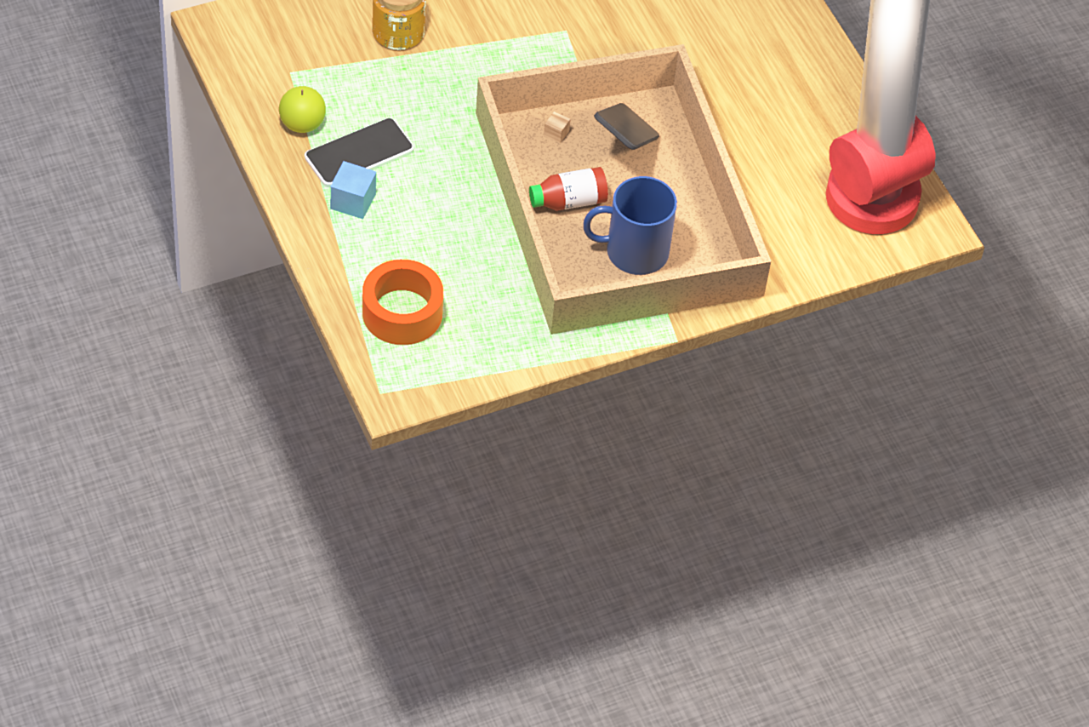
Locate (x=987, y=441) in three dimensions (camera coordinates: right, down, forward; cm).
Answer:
(70.5, 12.4, 456.6)

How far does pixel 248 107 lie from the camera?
4023 mm

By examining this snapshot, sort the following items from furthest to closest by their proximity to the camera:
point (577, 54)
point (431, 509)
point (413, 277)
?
1. point (431, 509)
2. point (577, 54)
3. point (413, 277)

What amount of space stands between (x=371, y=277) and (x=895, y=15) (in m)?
0.765

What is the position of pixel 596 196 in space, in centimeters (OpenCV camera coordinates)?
(7.1, -22.8, 392.1)

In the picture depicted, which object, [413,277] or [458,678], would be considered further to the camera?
[458,678]

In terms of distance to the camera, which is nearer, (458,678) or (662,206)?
(662,206)

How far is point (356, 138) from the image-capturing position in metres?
3.990

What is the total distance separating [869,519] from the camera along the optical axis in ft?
14.641

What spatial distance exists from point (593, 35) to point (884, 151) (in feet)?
1.692

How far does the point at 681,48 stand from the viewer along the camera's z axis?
158.99 inches

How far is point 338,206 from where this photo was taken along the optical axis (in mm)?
3912

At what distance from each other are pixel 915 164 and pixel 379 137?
29.18 inches

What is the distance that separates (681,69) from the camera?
159.04 inches

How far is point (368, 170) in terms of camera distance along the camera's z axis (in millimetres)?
3905

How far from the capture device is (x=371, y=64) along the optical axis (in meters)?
4.085

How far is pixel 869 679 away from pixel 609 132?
926 mm

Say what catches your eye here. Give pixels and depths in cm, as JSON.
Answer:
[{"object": "cube", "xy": [353, 190], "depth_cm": 388.2}]
